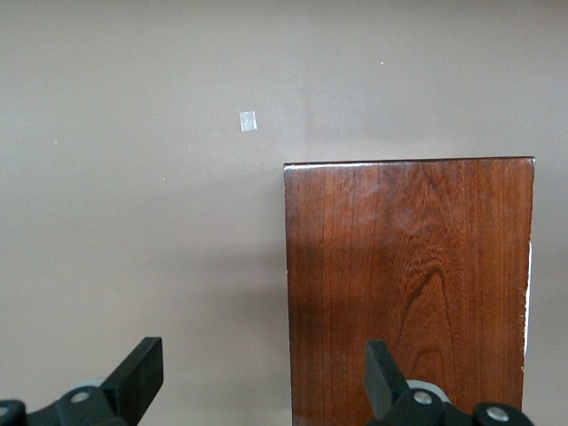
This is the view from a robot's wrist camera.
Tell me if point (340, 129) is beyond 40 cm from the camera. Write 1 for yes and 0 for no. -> 1
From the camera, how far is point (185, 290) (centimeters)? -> 58.1 cm
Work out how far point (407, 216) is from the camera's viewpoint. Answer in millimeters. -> 357 mm
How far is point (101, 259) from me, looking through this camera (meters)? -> 0.577 m
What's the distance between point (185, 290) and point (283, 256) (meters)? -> 0.175 m
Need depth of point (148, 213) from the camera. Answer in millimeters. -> 568 mm
